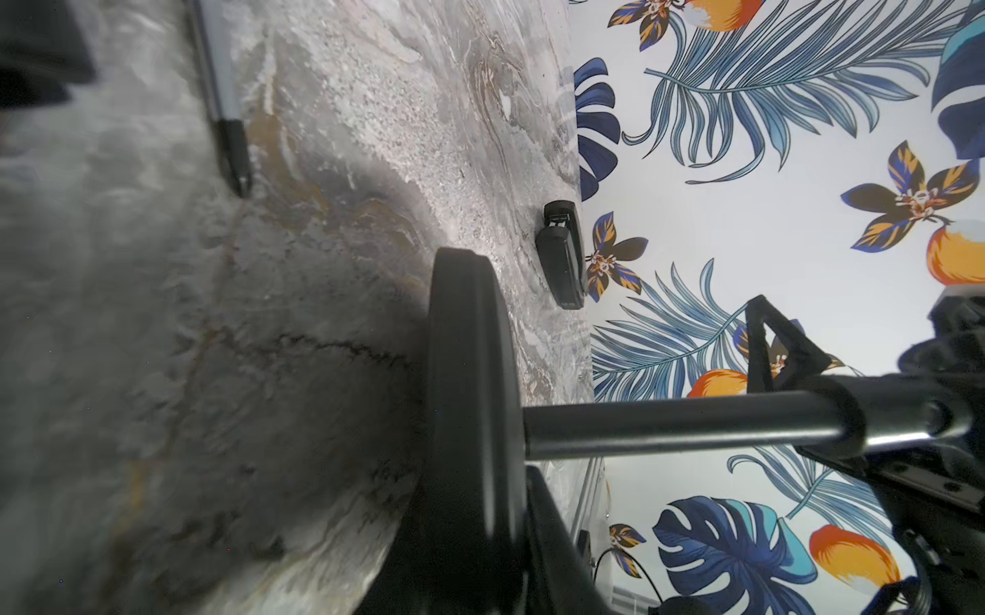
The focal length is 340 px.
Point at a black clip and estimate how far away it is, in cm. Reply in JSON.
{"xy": [559, 255], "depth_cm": 29.7}
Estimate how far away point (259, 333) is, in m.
0.086
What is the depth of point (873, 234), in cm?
43.0
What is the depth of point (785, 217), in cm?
46.6
